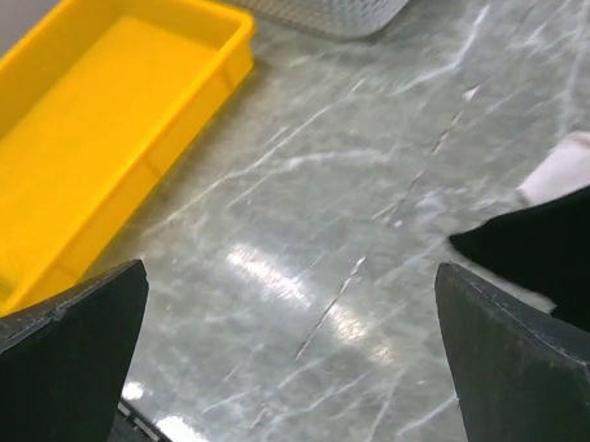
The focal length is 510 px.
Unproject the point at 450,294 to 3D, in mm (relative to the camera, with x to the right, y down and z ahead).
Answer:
(42, 20, 136)

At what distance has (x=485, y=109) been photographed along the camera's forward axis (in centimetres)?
49.1

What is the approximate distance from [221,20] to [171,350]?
34.3 centimetres

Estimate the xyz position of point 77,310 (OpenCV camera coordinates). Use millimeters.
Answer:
(-46, 19, 109)

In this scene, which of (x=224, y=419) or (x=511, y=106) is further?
(x=511, y=106)

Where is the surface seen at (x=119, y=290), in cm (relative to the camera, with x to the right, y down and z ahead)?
(-4.5, 1.8, 13.2)

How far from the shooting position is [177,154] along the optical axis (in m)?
0.53

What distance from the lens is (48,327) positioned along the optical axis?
0.320 feet

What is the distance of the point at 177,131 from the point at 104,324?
406 mm

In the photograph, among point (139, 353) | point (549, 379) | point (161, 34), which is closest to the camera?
point (549, 379)

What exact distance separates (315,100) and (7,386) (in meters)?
0.48

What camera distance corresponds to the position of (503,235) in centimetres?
40.7

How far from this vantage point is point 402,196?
0.47 metres

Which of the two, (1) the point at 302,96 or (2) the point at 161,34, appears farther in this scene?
(2) the point at 161,34

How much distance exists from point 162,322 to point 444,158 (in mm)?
298

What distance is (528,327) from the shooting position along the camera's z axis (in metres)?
0.09

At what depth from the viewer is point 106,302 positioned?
125 millimetres

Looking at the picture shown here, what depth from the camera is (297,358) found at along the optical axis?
41.9cm

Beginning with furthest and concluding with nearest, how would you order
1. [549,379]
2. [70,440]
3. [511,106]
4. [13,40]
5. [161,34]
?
[13,40]
[161,34]
[511,106]
[70,440]
[549,379]

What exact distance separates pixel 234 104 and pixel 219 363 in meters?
0.28

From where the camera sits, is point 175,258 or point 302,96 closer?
point 175,258

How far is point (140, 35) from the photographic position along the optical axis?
0.63 m

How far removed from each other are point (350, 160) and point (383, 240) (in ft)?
0.30
